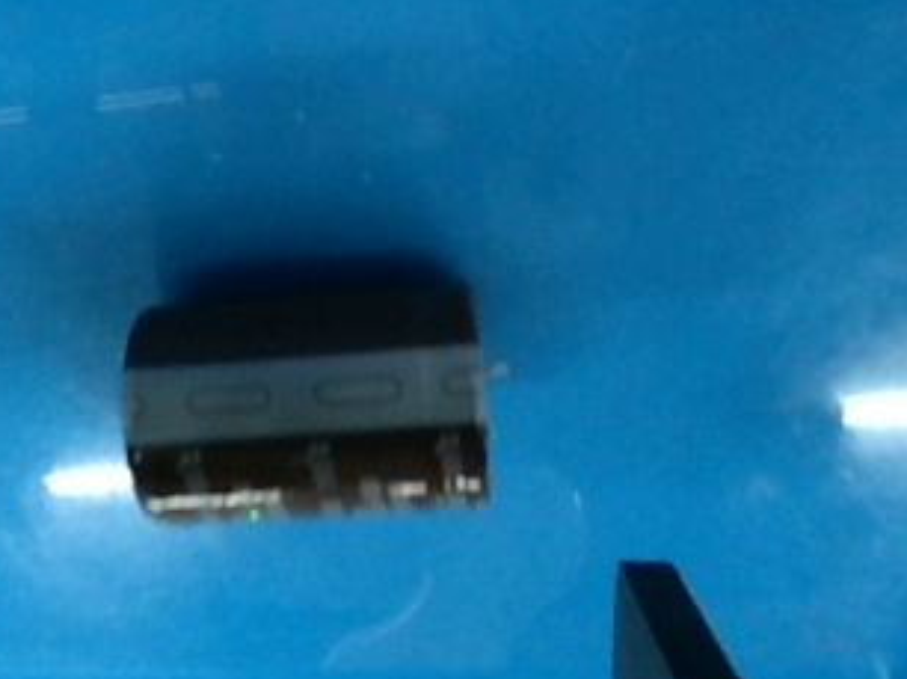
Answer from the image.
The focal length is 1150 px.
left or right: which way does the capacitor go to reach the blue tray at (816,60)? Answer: right
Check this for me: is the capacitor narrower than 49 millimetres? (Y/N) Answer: Y.
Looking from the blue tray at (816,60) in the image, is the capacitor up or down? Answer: down
